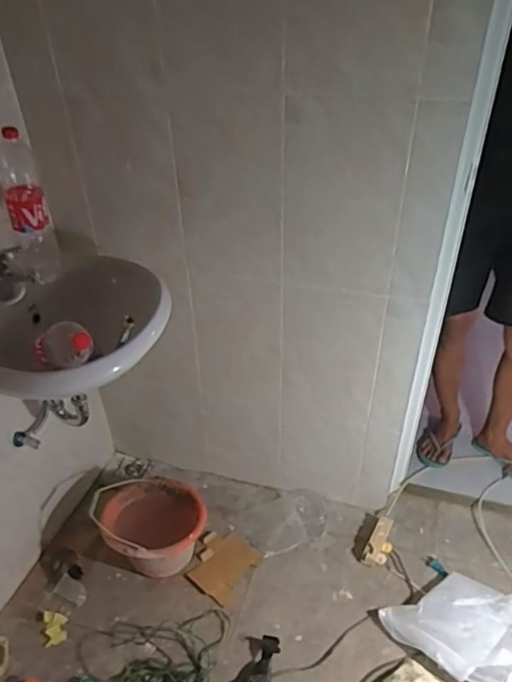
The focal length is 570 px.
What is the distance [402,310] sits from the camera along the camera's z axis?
1360 mm

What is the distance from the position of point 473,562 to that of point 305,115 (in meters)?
1.239

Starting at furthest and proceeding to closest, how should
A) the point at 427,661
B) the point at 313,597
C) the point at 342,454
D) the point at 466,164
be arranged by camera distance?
the point at 342,454 > the point at 313,597 > the point at 427,661 > the point at 466,164

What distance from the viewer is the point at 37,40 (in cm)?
130.8

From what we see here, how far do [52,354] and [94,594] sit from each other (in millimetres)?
776

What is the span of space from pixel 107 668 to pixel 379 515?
905mm

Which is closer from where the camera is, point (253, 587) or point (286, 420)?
point (253, 587)

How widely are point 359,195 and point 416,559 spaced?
3.317 feet

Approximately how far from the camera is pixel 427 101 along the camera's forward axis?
1.128 metres

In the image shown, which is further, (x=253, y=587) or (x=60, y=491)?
(x=60, y=491)

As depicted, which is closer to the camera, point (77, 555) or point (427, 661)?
point (427, 661)

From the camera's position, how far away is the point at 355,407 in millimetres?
1531

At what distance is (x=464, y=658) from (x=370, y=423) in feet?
2.050

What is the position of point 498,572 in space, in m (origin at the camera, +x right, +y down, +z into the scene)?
(0.681, 0.652, 1.524)

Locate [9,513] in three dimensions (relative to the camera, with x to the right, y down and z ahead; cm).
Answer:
(-67.7, 47.8, 147.6)

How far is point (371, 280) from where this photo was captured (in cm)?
133.5

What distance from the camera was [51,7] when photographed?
1.288 metres

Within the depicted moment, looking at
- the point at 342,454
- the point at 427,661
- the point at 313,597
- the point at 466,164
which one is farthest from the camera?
the point at 342,454

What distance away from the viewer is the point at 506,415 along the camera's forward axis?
1.714m

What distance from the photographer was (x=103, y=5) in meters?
1.301

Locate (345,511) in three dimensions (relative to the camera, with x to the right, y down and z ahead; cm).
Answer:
(28.1, 54.1, 172.1)

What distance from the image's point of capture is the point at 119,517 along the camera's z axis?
1552 millimetres

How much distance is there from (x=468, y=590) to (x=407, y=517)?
1.010 ft
